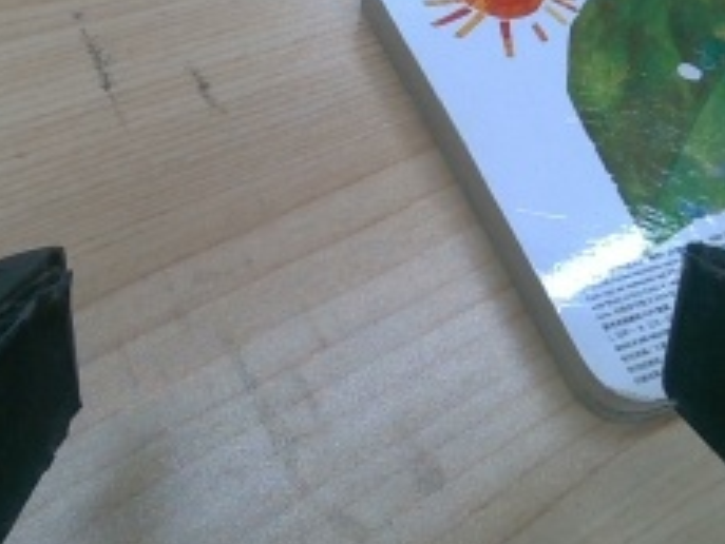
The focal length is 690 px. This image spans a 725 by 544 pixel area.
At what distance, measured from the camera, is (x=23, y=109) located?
0.15 meters

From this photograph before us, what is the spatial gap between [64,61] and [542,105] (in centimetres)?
11.4

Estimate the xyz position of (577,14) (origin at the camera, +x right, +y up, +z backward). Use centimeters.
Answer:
(5.2, 6.3, -17.0)

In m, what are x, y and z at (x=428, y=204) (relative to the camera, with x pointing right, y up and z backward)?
(0.014, 0.015, -0.153)

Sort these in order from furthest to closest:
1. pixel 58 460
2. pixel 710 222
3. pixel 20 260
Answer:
pixel 710 222, pixel 58 460, pixel 20 260

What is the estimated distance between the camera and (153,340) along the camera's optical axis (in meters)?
0.13

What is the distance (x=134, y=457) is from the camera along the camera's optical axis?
0.391 feet

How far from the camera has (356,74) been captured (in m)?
0.17

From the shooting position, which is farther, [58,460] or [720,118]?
[720,118]

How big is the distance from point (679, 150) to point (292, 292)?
0.290 feet

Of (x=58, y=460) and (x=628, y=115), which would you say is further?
(x=628, y=115)

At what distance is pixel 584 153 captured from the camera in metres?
0.15

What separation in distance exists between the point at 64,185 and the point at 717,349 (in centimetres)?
12.5

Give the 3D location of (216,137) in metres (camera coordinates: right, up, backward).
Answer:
(-0.034, 0.031, -0.155)

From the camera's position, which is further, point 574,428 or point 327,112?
point 327,112

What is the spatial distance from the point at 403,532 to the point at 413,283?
0.05 meters

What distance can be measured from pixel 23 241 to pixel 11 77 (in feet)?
0.16

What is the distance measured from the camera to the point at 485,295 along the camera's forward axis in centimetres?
14.3

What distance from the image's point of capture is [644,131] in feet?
0.51

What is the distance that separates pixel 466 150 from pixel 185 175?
0.203 ft

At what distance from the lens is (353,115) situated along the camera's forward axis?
6.39 inches

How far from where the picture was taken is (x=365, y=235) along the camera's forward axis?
0.481 feet

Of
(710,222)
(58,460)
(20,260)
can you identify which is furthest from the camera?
(710,222)
